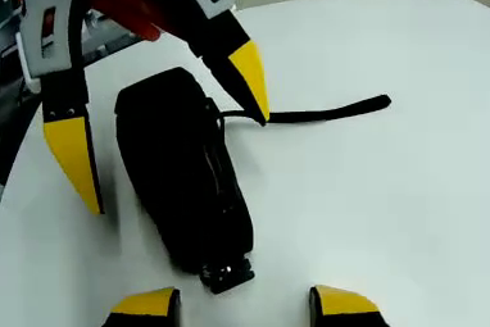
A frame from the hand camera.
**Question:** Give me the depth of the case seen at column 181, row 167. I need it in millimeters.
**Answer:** I'd say 109 millimeters.

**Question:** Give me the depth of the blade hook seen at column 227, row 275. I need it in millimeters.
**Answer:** I'd say 127 millimeters.

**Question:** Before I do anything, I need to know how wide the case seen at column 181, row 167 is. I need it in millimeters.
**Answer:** That'd be about 44 millimeters.

